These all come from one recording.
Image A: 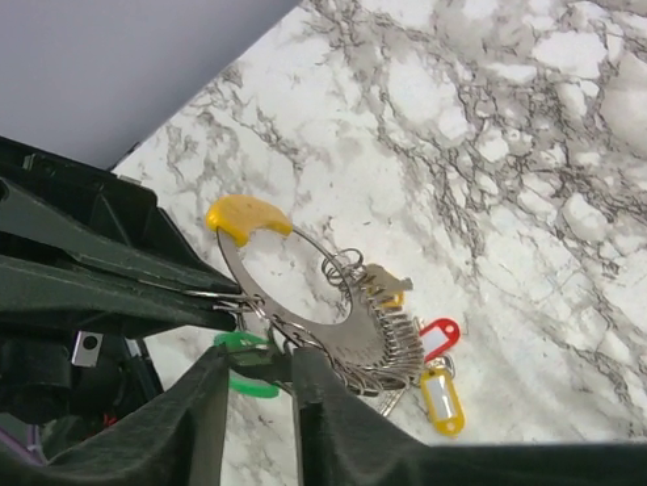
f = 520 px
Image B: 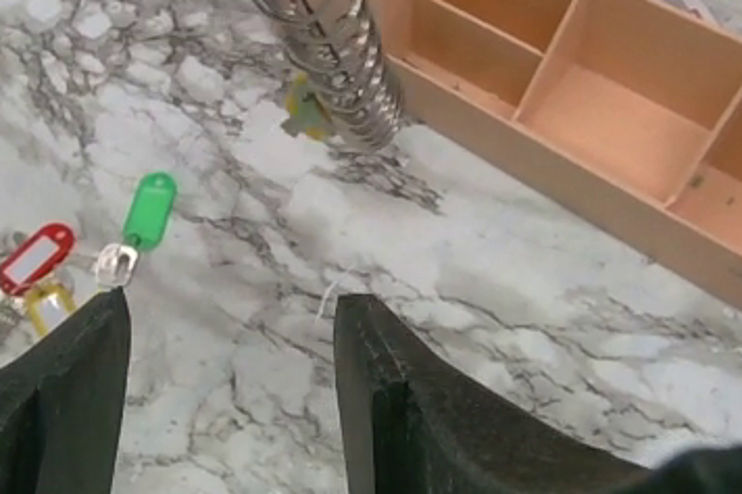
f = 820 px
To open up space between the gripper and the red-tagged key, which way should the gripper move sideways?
Right
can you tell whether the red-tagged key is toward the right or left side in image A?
Right
